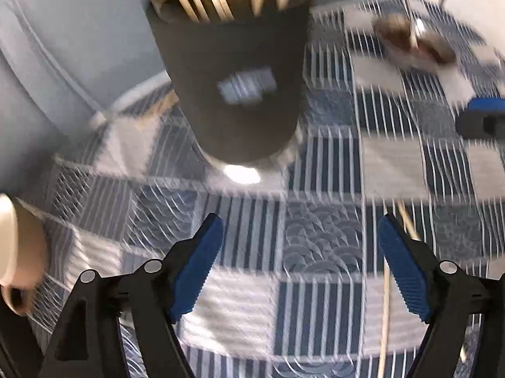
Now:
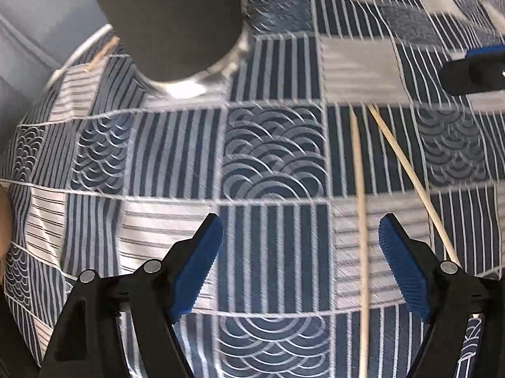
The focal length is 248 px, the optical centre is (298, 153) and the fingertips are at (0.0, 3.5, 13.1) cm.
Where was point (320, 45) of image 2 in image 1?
[361, 145]
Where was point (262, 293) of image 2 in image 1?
[310, 344]
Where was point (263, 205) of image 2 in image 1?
[315, 283]
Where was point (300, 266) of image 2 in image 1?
[339, 326]
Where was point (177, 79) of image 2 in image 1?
[239, 162]
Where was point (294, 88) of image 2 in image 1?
[341, 185]
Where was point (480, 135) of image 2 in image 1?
[480, 221]
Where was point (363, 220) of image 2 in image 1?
[387, 293]
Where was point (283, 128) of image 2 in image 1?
[332, 223]
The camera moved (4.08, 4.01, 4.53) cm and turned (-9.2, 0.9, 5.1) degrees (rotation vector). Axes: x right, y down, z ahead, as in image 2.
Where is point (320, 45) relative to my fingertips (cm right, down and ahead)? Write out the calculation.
Same point in image 1: (361, 145)
Lens distortion: too large to triangulate
Estimated depth ≈ 20.5 cm
Right of the camera ≈ 1.9 cm
Down from the camera ≈ -9.6 cm
Offset = (right, down, depth) − fingertips = (1.9, -9.6, 20.5) − (0.0, 3.5, 13.1) = (1.9, -13.1, 7.4) cm
Between the fingers? no
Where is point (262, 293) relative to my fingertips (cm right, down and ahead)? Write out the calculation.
Same point in image 1: (310, 344)
Lens distortion: too large to triangulate
Estimated depth ≈ 13.2 cm
Right of the camera ≈ -2.2 cm
Down from the camera ≈ 8.5 cm
Offset = (right, down, depth) − fingertips = (-2.2, 8.5, 13.2) − (0.0, 3.5, 13.1) = (-2.2, 5.0, 0.1) cm
Between the fingers? no
